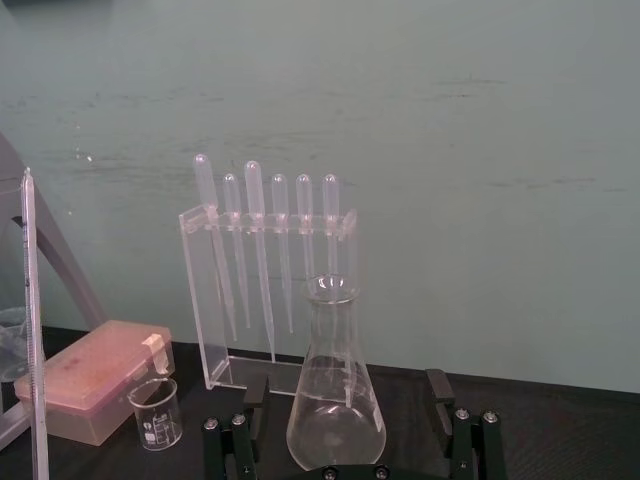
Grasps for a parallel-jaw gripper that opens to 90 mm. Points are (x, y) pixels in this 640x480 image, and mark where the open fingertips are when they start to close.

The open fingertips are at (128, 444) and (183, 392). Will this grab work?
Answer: Yes

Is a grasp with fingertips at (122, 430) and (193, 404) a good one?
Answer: Yes

